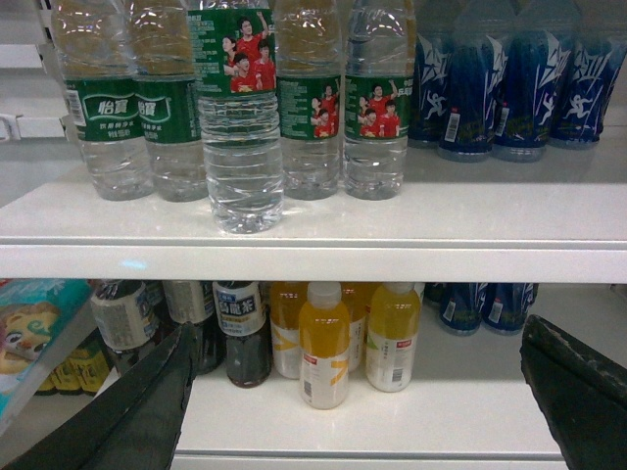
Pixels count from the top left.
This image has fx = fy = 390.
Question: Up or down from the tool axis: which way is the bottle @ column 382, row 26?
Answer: up

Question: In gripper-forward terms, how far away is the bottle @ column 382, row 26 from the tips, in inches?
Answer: 11.8 in

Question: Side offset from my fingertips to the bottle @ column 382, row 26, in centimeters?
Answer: right 3.9 cm

